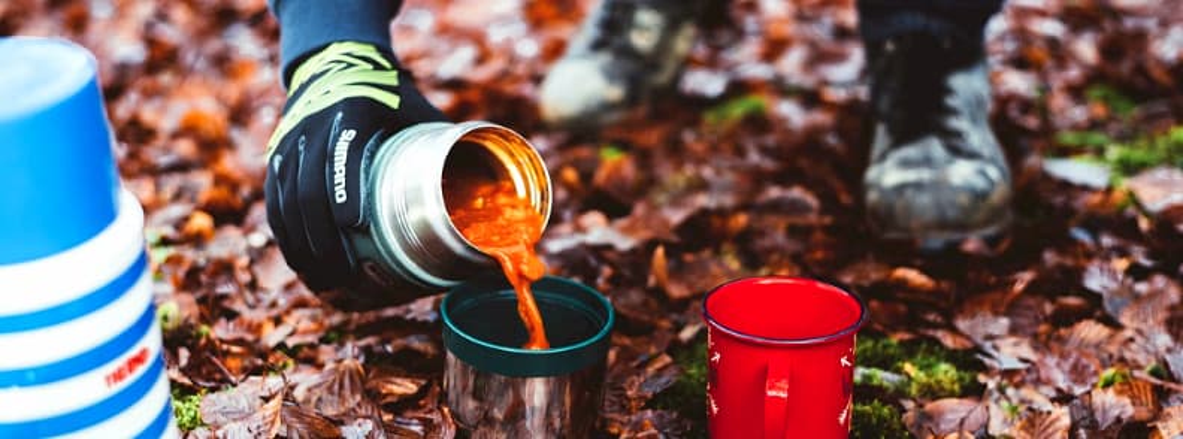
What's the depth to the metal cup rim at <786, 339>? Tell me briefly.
It's 94.8 cm away.
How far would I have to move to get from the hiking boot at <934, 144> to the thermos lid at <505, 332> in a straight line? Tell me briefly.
Around 41.1 cm.
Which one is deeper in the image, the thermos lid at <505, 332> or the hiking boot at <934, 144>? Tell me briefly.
My answer is the hiking boot.
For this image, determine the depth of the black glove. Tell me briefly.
It's roughly 101.6 cm from the lens.
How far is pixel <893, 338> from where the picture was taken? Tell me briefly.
Estimated at 115.8 cm.
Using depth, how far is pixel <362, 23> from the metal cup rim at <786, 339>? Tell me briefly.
Around 37.4 cm.
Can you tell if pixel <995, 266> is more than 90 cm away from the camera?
Yes.
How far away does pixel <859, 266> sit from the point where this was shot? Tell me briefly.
It's about 123.8 cm away.
